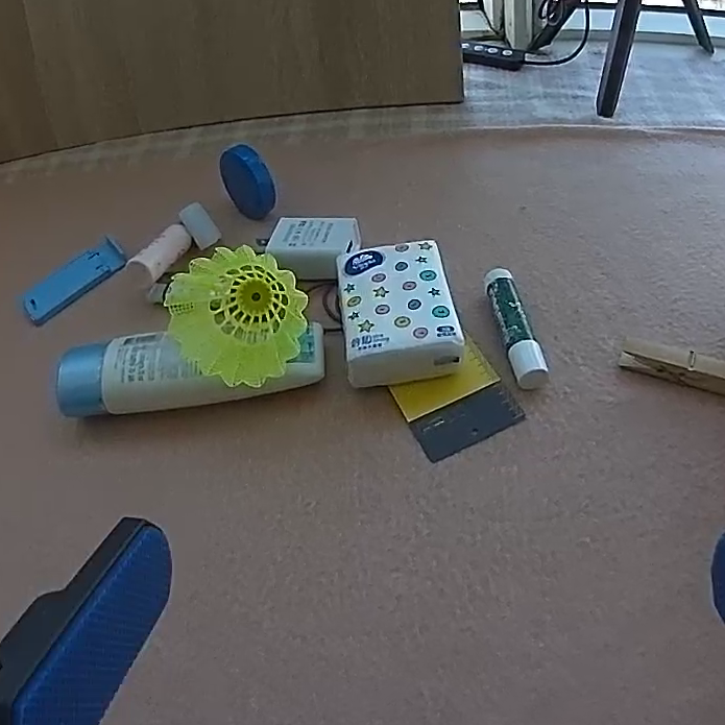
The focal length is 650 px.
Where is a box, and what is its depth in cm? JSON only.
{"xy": [403, 329], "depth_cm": 29.5}
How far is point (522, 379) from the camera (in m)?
0.300
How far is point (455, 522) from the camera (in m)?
0.264
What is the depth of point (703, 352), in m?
0.313
